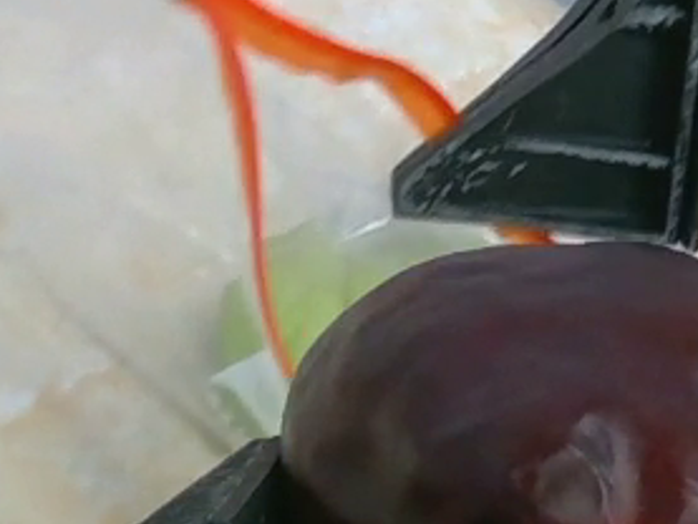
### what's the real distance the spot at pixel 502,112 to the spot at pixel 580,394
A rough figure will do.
Roughly 8 in

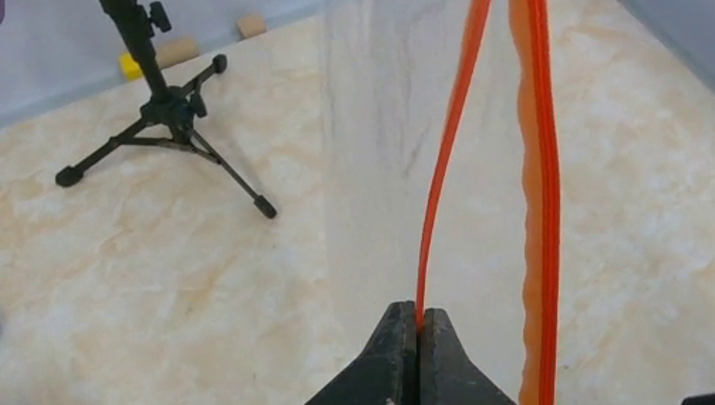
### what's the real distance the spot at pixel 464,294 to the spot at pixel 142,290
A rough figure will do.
Roughly 10 in

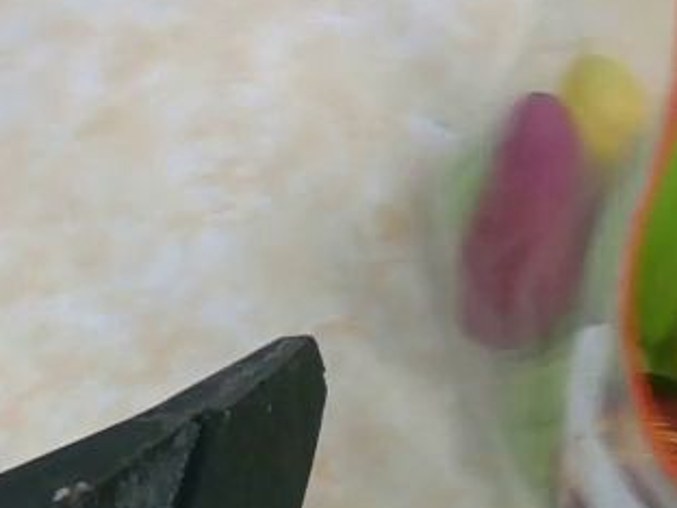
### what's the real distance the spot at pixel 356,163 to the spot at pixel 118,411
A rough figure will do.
Roughly 6 in

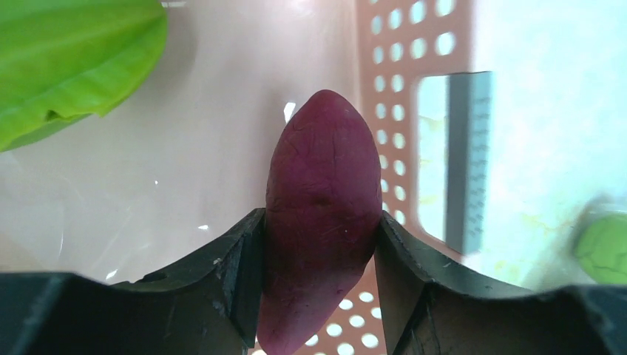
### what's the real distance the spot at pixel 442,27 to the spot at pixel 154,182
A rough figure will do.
Roughly 6 in

